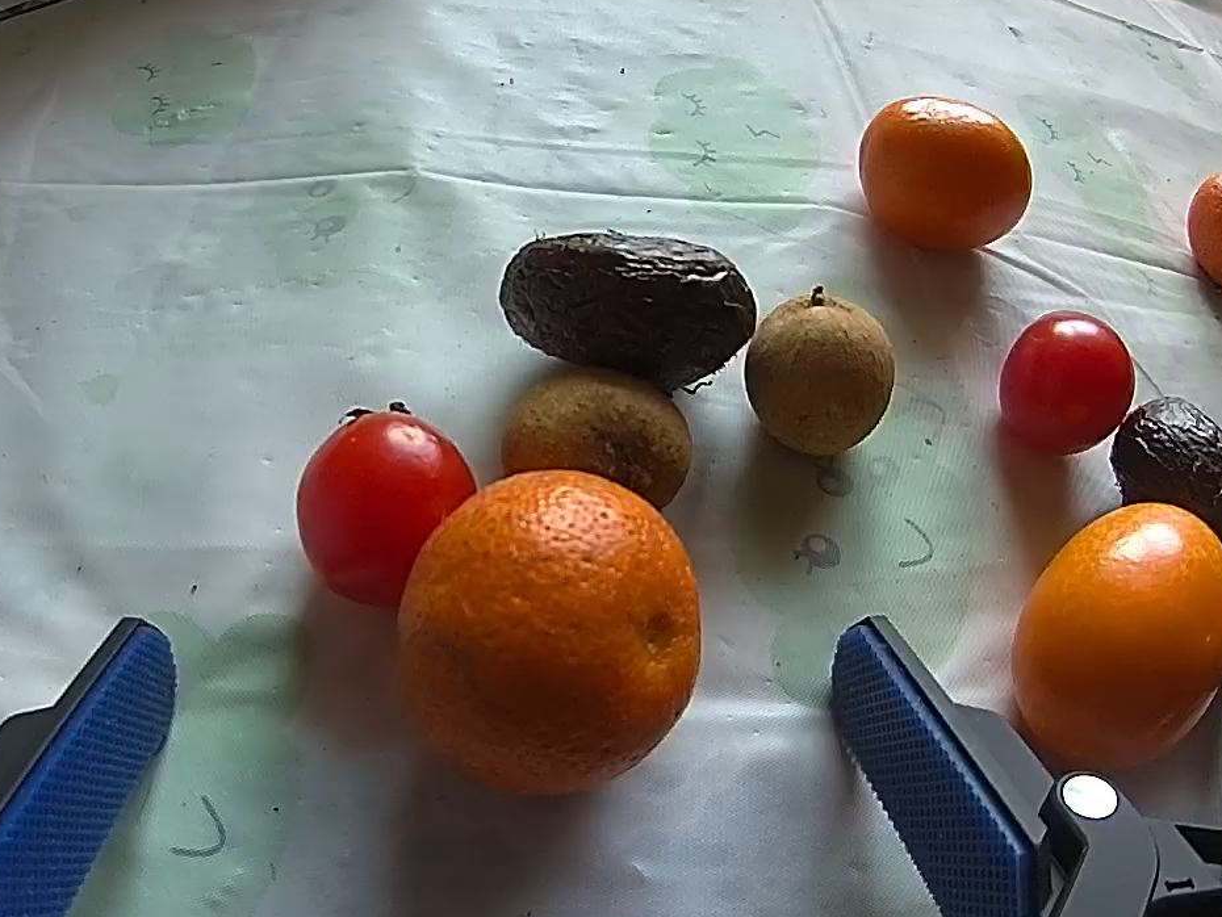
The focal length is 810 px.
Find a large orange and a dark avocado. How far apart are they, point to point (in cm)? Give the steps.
Large orange: at (545, 618), depth ≈ 8.2 cm
Dark avocado: at (662, 309), depth ≈ 12.0 cm
Offset in the image plane ≈ 4.1 cm
Depth offset = 12.0 - 8.2 = 3.8 cm
Distance = √(offset in the image plane² + depth offset²) = √(4.1² + 3.8²) = 5.6 cm
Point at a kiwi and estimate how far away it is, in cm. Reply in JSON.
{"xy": [816, 356], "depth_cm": 12.3}
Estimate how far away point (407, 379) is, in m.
0.14
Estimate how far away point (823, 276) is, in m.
0.16
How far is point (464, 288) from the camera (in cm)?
15.8
